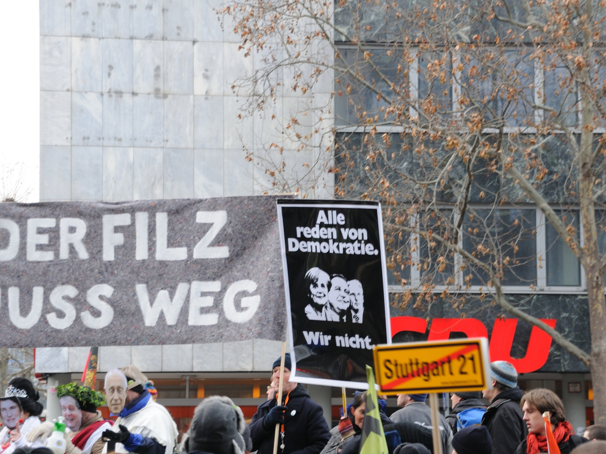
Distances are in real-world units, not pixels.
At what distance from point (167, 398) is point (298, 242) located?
2759cm

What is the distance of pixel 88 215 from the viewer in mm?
12301

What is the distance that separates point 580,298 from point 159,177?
960cm

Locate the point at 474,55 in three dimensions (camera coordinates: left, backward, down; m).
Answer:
(-2.77, -27.23, -2.78)

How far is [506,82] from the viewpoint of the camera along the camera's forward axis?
86.7ft

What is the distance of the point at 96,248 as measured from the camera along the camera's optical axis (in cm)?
1217

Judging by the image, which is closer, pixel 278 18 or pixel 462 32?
pixel 278 18

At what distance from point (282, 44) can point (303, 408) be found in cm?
1766

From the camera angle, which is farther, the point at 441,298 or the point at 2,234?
the point at 441,298

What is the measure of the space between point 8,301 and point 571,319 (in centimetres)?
2535

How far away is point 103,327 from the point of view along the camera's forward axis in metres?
11.9

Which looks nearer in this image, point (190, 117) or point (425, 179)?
point (425, 179)

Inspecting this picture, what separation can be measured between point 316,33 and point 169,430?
1748 cm

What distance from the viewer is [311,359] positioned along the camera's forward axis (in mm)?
11617

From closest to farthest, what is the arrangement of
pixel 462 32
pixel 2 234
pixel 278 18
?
pixel 2 234 → pixel 278 18 → pixel 462 32

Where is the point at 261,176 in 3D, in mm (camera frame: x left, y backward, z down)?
(927, -37334, -1115)

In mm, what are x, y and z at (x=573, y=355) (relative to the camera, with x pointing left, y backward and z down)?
(-5680, -35253, 2708)

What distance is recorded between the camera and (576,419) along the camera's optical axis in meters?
37.8

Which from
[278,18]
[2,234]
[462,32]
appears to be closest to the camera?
[2,234]

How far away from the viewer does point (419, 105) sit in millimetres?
28427

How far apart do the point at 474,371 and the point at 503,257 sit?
28063 mm

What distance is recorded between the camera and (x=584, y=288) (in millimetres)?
36373

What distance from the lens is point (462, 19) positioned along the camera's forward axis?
33675 millimetres
